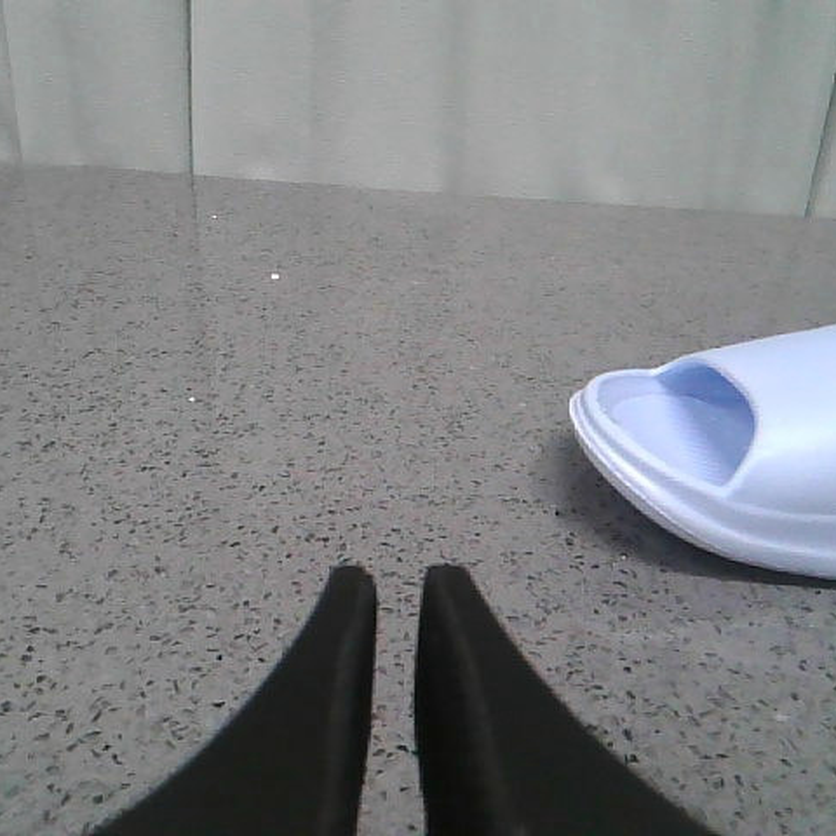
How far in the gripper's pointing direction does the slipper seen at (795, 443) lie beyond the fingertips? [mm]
120 mm

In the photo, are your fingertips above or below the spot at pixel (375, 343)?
below

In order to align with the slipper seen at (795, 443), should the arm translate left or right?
right

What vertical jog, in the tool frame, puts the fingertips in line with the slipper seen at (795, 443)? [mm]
down 28 mm

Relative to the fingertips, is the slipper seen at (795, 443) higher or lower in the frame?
higher

